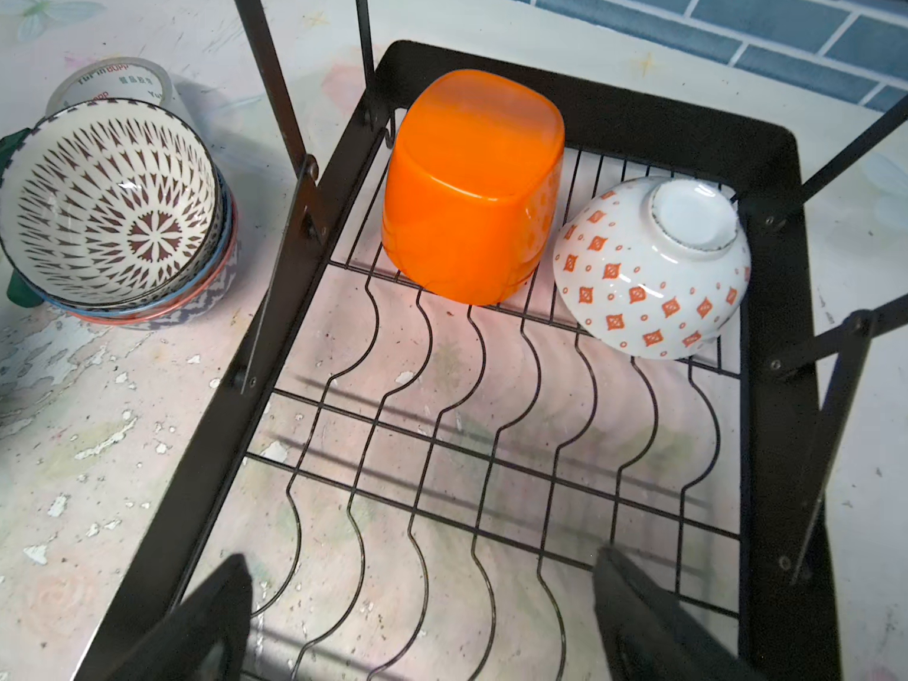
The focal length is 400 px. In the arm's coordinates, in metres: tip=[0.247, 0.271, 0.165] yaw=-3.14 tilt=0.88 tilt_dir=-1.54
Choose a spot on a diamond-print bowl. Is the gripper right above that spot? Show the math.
Diamond-print bowl: at (651, 272)
Going straight down, the gripper lands at: (421, 548)
Error right in the picture ≈ 0.130 m
Error up in the picture ≈ 0.131 m
Picture right, in the arm's axes = (cos(yaw), sin(yaw)) = (cos(-3.14), sin(-3.14)) = (-1.000, -0.002)
Picture up, in the arm's axes = (-sin(yaw), cos(yaw)) = (0.002, -1.000)
Move = error right × picture right + error up × picture up = 0.130 × (-1.000, -0.002) + 0.131 × (0.002, -1.000) = (-0.130, -0.131) m
New position = tip + move = (0.247, 0.271) + (-0.130, -0.131) = (0.117, 0.140) m
Length of the move = √((-0.130)² + (-0.131)²) = 0.185 m
Lined up (within 0.02 m)? 0.185 ≥ 0.02, so no
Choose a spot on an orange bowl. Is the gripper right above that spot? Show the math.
Orange bowl: at (472, 186)
Going straight down, the gripper lands at: (421, 548)
Error right in the picture ≈ 0.029 m
Error up in the picture ≈ 0.157 m
Picture right, in the arm's axes = (cos(yaw), sin(yaw)) = (cos(-3.14), sin(-3.14)) = (-1.000, -0.002)
Picture up, in the arm's axes = (-sin(yaw), cos(yaw)) = (0.002, -1.000)
Move = error right × picture right + error up × picture up = 0.029 × (-1.000, -0.002) + 0.157 × (0.002, -1.000) = (-0.029, -0.157) m
New position = tip + move = (0.247, 0.271) + (-0.029, -0.157) = (0.218, 0.114) m
Length of the move = √((-0.029)² + (-0.157)²) = 0.160 m
Lined up (within 0.02 m)? 0.160 ≥ 0.02, so no
